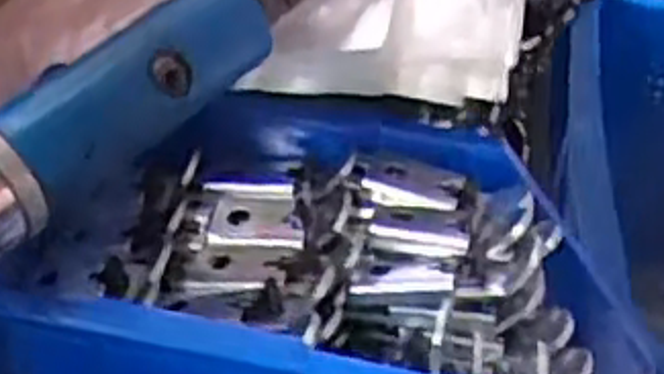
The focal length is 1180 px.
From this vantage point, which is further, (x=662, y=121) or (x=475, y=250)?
(x=662, y=121)

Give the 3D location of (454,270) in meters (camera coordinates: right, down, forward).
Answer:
(0.040, 0.027, 0.394)

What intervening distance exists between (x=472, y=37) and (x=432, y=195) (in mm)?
58

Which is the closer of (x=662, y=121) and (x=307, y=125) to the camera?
(x=307, y=125)

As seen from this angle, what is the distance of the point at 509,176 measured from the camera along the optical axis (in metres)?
0.43

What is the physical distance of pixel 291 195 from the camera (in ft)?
1.39

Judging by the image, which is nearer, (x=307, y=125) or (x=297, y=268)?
(x=297, y=268)

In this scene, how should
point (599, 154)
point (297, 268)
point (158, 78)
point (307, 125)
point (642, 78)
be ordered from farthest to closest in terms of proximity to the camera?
point (642, 78) → point (599, 154) → point (307, 125) → point (297, 268) → point (158, 78)

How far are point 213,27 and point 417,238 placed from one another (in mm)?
100

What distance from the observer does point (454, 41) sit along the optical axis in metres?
0.42

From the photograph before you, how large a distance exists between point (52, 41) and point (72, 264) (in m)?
0.10

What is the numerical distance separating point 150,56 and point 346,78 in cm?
8.3

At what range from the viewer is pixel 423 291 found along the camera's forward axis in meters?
0.38

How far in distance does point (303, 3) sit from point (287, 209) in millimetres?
73

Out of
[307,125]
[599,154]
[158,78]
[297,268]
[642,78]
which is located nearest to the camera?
[158,78]

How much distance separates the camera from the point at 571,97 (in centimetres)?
60.5

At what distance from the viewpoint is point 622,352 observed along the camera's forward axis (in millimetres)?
459

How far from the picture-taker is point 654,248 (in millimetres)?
1129

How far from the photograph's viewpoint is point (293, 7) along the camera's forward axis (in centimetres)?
40.1

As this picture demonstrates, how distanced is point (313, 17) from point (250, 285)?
0.309 ft

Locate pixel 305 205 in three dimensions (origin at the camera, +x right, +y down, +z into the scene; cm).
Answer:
(-0.9, 0.6, 41.6)

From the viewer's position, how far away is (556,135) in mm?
608

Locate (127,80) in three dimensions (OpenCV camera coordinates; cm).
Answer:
(-6.1, -3.2, 34.9)
